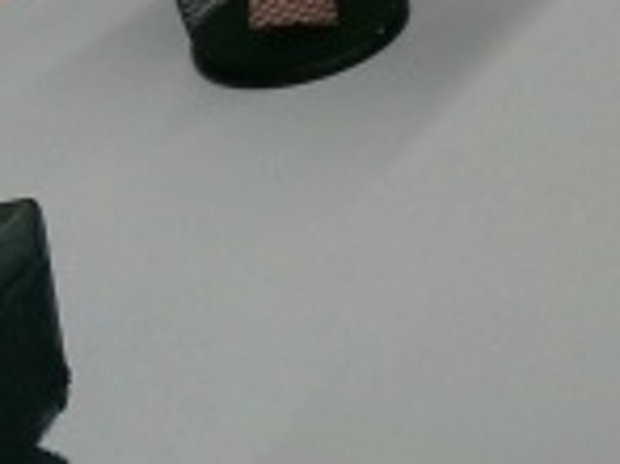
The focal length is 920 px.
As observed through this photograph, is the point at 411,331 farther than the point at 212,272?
No

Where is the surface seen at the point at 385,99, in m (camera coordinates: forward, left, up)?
(0.303, -0.026, 0.043)

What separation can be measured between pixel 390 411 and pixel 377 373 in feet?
0.04

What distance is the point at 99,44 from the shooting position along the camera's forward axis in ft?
1.30

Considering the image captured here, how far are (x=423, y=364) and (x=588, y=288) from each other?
4.4cm

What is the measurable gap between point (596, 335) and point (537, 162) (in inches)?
2.78

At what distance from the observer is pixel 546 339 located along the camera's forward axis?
0.663ft

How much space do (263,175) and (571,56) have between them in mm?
107

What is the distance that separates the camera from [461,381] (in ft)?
0.65

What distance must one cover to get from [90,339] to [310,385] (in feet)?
0.22

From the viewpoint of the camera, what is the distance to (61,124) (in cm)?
34.6

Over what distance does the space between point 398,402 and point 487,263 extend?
4.9cm

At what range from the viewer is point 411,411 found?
0.20 m

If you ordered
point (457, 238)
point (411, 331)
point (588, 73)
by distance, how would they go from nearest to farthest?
1. point (411, 331)
2. point (457, 238)
3. point (588, 73)

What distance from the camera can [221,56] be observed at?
0.33 m

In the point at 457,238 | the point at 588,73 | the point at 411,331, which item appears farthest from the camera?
the point at 588,73

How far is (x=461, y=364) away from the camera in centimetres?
20.3

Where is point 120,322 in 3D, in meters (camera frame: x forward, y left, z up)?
(0.246, 0.049, -0.024)

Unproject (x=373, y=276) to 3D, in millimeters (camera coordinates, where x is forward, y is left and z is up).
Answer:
(235, -17, -12)

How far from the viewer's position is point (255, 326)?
0.758ft

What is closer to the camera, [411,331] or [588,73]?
[411,331]

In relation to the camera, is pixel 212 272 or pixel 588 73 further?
pixel 588 73

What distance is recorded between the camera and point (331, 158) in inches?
11.13
